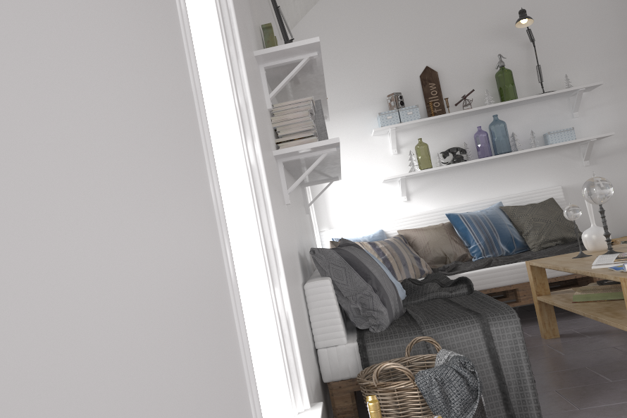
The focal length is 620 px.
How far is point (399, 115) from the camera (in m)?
5.210
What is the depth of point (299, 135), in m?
2.847
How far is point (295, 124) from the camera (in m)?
2.839
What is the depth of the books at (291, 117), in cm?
284.4
